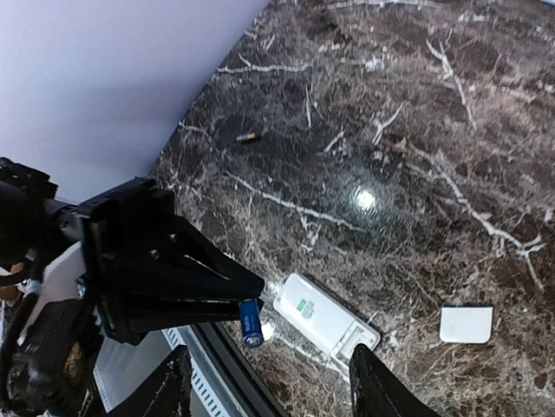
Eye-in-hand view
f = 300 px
- the blue battery near (249, 312) offset from the jaw tips along pointing direction (inches): 1.9
- the blue battery near (249, 312) left/right of gripper: left
